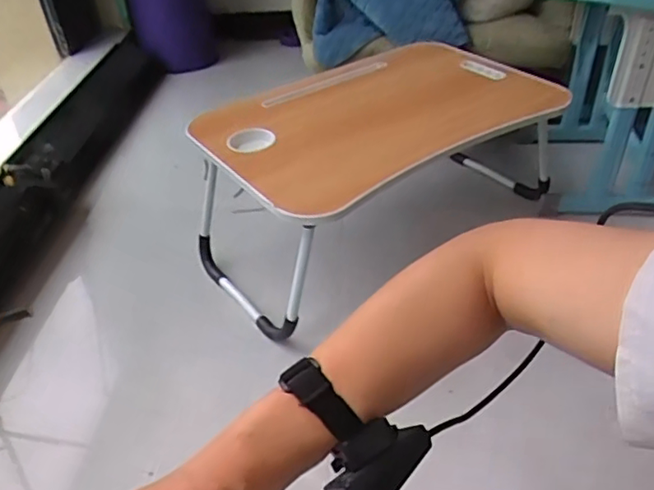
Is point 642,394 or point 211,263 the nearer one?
point 642,394

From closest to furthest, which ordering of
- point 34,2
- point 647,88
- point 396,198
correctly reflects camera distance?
point 647,88
point 396,198
point 34,2

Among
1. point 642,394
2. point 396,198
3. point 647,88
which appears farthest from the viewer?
point 396,198

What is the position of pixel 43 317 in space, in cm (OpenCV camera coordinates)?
(-58.9, 15.1, 123.2)

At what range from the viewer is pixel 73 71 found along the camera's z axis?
178.4 cm

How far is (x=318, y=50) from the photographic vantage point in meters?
1.28

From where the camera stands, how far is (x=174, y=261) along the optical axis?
115.3cm

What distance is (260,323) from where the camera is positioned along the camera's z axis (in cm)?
101.2

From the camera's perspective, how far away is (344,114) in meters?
1.01

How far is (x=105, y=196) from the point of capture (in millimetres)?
1311

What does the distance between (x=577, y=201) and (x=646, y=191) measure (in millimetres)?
132

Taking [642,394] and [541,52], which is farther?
[541,52]

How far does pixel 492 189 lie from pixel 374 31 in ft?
1.35

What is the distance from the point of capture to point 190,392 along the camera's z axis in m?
0.93

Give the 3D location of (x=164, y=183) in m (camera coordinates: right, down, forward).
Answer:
(-0.379, -0.142, 1.379)

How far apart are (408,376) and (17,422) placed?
2.970 feet

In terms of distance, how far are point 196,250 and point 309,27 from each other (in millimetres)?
570

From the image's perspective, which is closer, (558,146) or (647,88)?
(647,88)

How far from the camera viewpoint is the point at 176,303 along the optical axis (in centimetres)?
103.5

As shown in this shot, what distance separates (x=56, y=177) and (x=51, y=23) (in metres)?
0.78

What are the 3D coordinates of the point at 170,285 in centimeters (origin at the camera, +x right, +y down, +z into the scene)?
(-29.5, 7.7, 112.0)

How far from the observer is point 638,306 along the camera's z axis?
0.28 meters

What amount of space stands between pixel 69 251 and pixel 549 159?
1092mm
